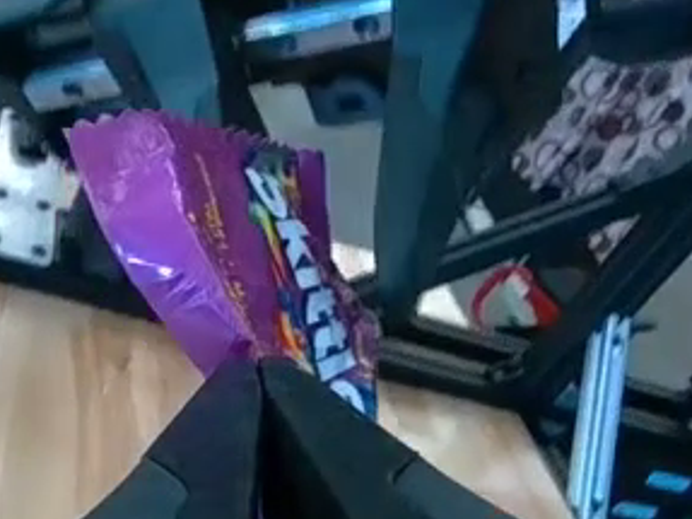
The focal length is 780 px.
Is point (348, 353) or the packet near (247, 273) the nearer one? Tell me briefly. For point (348, 353) versus the packet near (247, 273), closer to the camera is the packet near (247, 273).
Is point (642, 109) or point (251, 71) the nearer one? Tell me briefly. For point (642, 109) versus point (251, 71), closer to the camera is point (251, 71).
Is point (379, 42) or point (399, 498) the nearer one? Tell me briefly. For point (379, 42) versus point (399, 498), closer to the camera is point (399, 498).
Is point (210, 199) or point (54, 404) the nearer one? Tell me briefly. For point (210, 199) versus point (54, 404), closer to the camera is point (210, 199).
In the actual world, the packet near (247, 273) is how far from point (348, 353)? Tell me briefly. Between the packet near (247, 273) and point (348, 353), the distance is 31 mm.
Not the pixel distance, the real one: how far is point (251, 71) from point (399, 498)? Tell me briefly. The real-world distance between point (251, 71) and point (399, 498) is approximately 154 mm.
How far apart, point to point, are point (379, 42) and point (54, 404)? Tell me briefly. Taking depth into account, point (379, 42) and point (54, 404) are 312 mm apart.
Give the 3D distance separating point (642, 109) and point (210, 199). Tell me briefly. The Euclidean distance from point (642, 109) to point (210, 199) measures 3143 mm.
